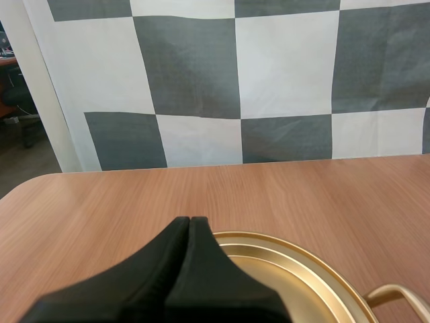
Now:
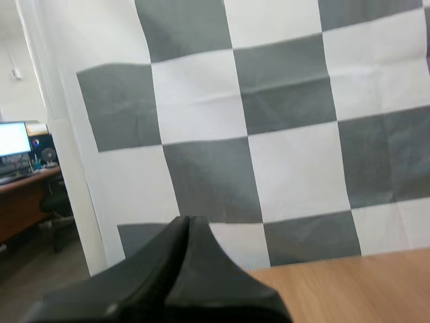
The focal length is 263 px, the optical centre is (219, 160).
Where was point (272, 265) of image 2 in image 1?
[244, 162]
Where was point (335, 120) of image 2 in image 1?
[338, 8]
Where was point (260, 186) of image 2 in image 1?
[242, 79]
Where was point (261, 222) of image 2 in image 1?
[238, 118]
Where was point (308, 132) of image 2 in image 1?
[304, 21]
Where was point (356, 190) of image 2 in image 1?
[341, 94]
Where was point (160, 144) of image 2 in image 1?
[130, 16]
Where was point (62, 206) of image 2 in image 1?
[26, 100]
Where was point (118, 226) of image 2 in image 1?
[85, 113]
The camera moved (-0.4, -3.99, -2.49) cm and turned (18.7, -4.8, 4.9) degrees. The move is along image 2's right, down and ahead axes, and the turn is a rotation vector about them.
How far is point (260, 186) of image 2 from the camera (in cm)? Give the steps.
Same point in image 1: (242, 79)
Lens distortion: small
Without the rotation = (242, 79) rotated by (-18.7, 4.8, -4.9) degrees = (260, 164)
Parallax in y = 164 - 186 = -22 px
Pixels from centre = 164 - 160 = 4 px
Depth = (focal length * move down - pixels from centre * move ahead) / parallax = (263 * (-3.99) - 4 * (-2.49)) / (-22) = (-1049.37 - (-9.96)) / (-22) = -1039.41 / (-22) = 47.2 cm
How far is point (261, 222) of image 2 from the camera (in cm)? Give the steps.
Same point in image 1: (238, 118)
Lens distortion: small
Without the rotation = (238, 118) rotated by (-18.7, 4.8, -4.9) degrees = (261, 202)
Parallax in y = 202 - 222 = -20 px
Pixels from centre = 202 - 160 = 42 px
Depth = (focal length * move down - pixels from centre * move ahead) / parallax = (263 * (-3.99) - 42 * (-2.49)) / (-20) = (-1049.37 - (-104.58)) / (-20) = -944.79 / (-20) = 47.2 cm
